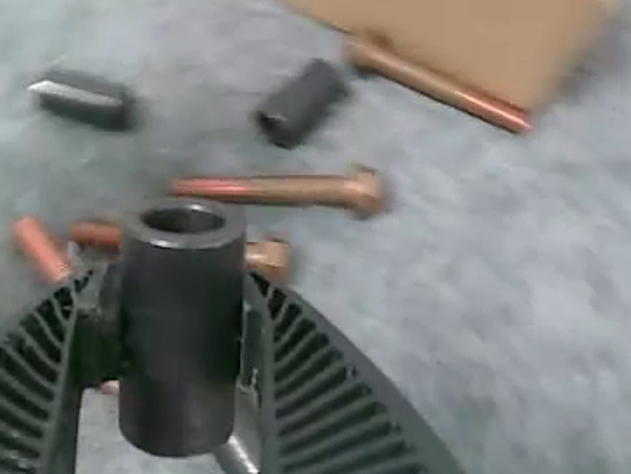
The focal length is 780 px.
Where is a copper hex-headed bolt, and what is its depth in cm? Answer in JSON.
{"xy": [362, 192], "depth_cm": 27.0}
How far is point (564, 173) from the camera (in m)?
0.290
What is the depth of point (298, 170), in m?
0.290
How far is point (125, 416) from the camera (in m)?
0.129
